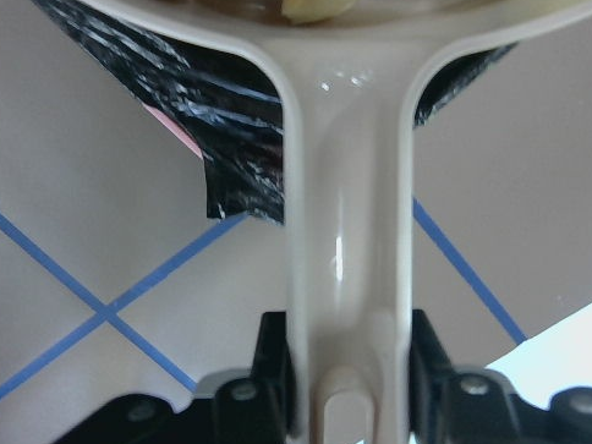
Prompt: Is the surface at x=141, y=388 less than 1000 mm out from the lens?
Response: Yes

Prompt: What's the straight distance from the surface at x=574, y=174 over to the surface at x=141, y=388?
Response: 377 mm

Prompt: Given the surface at x=195, y=176 and the surface at x=256, y=98, return the one farther from the camera.
Response: The surface at x=195, y=176

Prompt: What is the distance between the camera and the surface at x=335, y=22?
Response: 180 mm

Prompt: Of the surface at x=442, y=307 and the surface at x=264, y=45, which one is farther from the camera?
Response: The surface at x=442, y=307

Prompt: What's the camera's distance to the surface at x=574, y=174?
Response: 408 mm

Prompt: Based on this photo, what's the distance between the surface at x=335, y=22 and the surface at x=442, y=307?
Response: 320 mm

